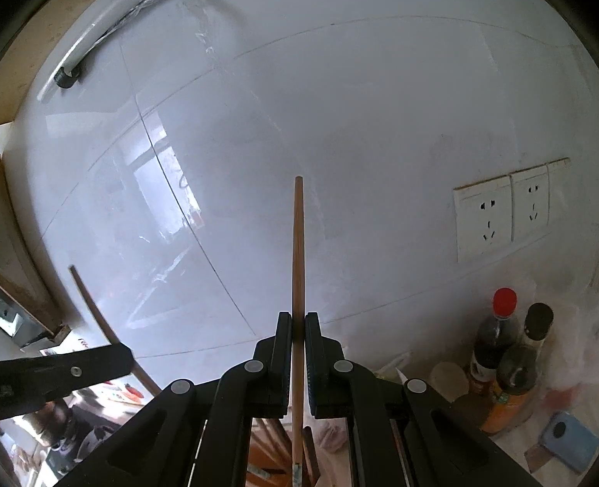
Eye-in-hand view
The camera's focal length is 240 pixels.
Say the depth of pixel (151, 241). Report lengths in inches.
9.3 in

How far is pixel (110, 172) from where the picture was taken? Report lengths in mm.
204 mm

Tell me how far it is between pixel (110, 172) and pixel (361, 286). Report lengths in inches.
12.5 in

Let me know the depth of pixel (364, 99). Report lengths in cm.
17.8 cm

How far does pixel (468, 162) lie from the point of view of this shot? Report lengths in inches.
7.5 in

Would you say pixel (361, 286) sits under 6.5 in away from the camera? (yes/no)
no

